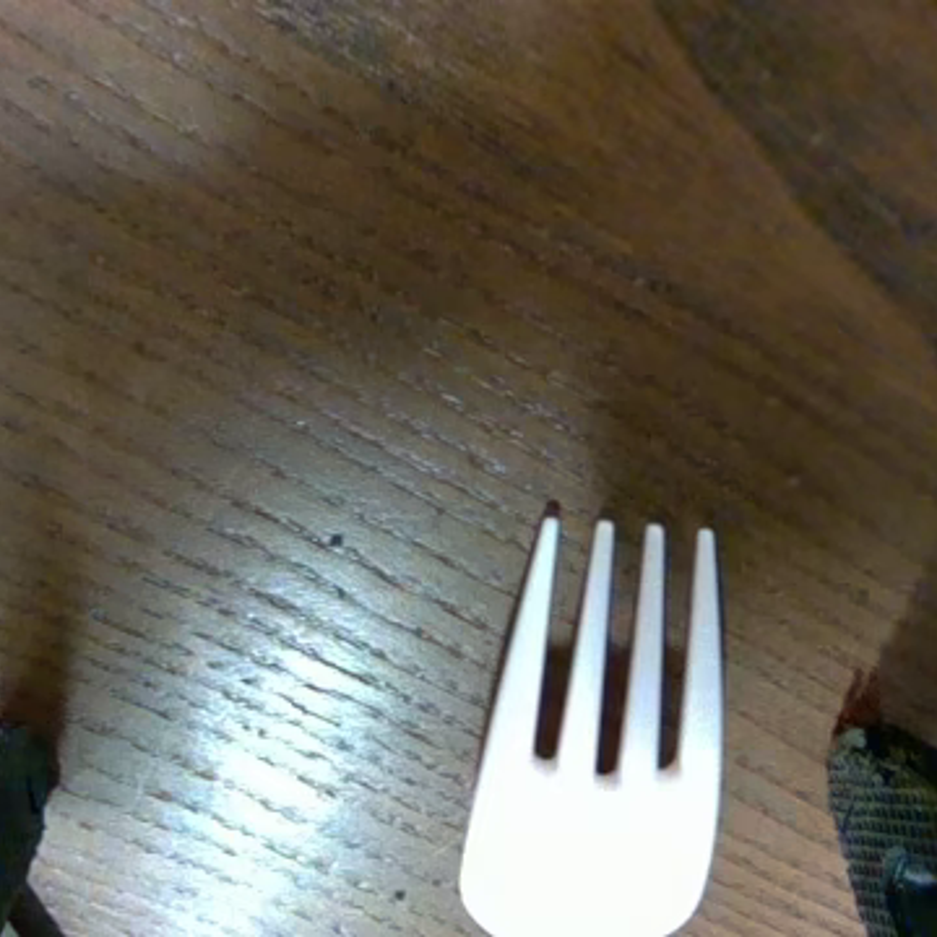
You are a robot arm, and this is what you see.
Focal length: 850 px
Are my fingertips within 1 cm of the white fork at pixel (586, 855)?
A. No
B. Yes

A. No

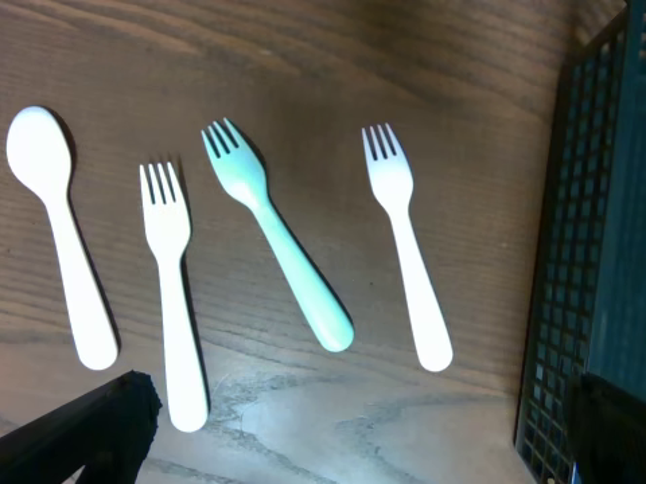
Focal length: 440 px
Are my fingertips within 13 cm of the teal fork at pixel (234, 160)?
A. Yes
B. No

B. No

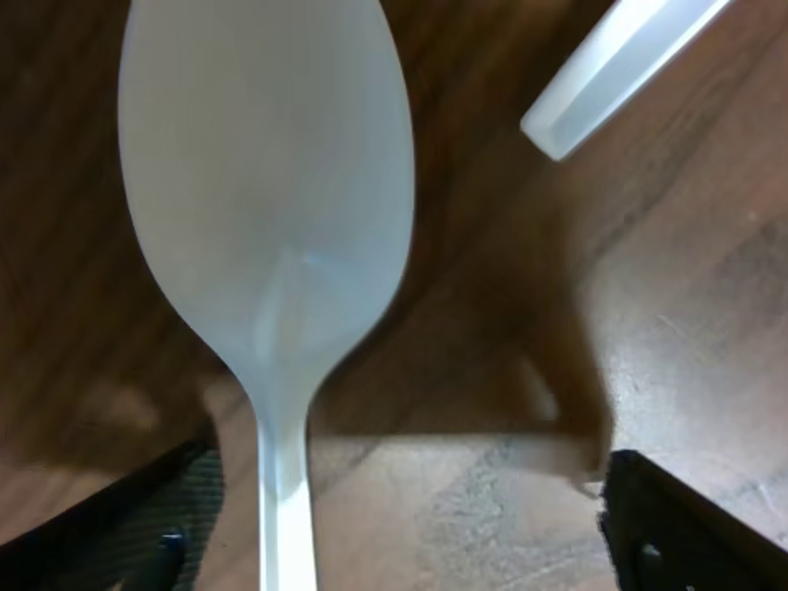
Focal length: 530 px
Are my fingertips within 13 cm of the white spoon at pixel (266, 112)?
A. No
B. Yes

B. Yes

